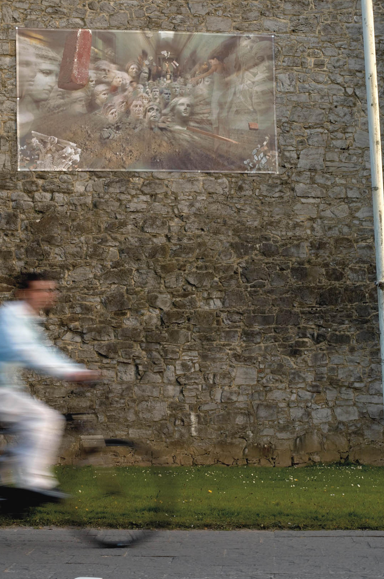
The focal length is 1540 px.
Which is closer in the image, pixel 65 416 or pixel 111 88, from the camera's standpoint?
pixel 65 416

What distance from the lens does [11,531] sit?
13.3 meters

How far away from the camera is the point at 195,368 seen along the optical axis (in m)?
23.0

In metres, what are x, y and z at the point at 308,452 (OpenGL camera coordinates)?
(1.75, -2.46, -23.21)

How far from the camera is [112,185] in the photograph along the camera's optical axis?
23.2 m

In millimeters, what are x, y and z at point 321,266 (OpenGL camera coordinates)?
(1988, 354, -23588)

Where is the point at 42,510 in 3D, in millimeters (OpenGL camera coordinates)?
(-1420, -2097, -14599)

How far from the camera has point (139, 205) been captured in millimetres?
23226

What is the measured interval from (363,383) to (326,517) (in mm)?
9467

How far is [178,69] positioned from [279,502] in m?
9.86

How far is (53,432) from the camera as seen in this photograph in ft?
39.9

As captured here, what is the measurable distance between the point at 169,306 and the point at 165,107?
9.99 feet

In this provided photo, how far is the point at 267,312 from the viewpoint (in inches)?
921

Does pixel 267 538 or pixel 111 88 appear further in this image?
pixel 111 88

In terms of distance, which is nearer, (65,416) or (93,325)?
(65,416)

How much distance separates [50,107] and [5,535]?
36.6 feet

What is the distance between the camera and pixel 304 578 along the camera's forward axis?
10.2 meters

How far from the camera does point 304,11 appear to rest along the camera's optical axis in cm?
2391

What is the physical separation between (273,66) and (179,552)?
13.3 m

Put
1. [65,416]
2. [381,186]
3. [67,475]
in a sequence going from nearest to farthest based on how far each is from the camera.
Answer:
[65,416]
[67,475]
[381,186]

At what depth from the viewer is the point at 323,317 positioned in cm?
2353

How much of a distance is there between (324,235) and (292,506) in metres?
9.17

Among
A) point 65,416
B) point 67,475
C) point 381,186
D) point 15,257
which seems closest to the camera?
point 65,416
